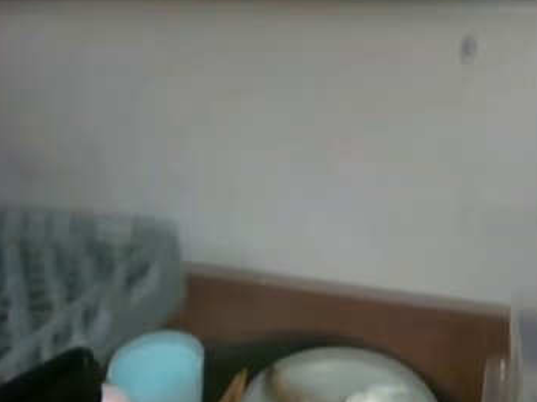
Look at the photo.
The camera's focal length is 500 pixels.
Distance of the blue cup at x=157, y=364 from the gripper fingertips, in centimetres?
39.8 cm.
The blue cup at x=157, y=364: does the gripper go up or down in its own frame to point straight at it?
Down.
